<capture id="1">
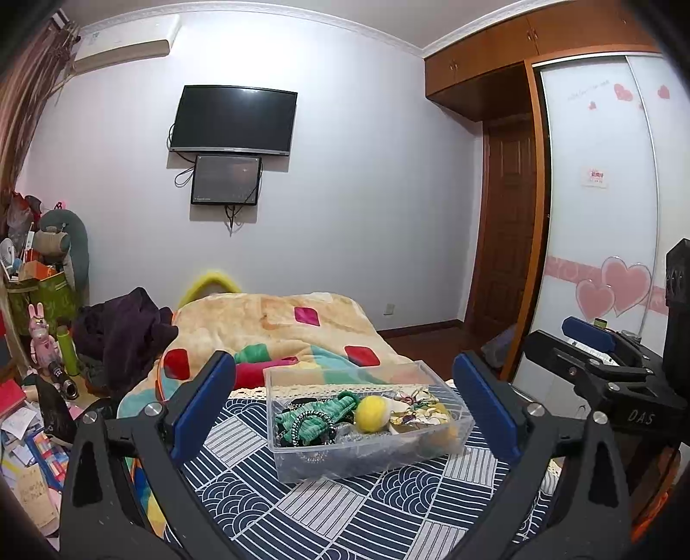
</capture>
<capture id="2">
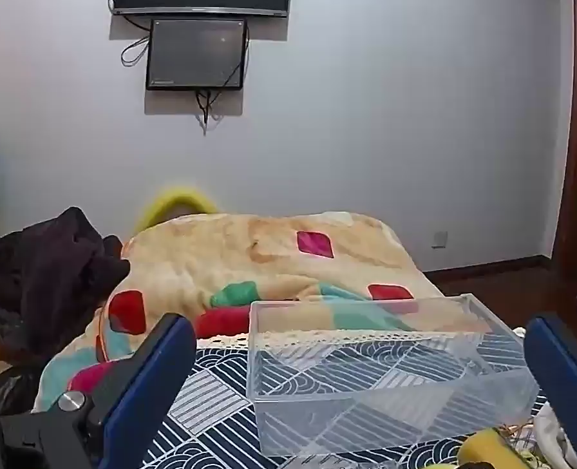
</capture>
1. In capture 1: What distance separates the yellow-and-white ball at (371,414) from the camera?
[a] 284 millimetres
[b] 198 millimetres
a
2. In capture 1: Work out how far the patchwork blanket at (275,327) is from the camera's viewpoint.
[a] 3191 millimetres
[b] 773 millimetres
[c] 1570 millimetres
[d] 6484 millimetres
b
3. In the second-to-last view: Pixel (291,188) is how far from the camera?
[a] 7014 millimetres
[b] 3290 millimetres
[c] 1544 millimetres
c
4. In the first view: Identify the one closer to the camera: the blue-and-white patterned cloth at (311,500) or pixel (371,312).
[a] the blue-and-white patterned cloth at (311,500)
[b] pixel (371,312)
a
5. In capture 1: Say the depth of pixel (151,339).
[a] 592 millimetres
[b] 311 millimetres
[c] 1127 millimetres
a
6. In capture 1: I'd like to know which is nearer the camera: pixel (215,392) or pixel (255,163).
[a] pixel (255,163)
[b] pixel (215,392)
b
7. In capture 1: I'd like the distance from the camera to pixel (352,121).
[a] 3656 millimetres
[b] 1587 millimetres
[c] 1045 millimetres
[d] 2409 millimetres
b
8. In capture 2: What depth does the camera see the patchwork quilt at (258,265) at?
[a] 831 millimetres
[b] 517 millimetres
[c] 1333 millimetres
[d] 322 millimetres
a
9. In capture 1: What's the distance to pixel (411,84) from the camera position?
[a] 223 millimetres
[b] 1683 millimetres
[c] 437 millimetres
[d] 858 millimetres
b
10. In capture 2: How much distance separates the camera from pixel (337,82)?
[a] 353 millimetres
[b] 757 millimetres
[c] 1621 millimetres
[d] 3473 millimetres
c
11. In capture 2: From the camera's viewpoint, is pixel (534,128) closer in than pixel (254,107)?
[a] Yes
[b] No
b
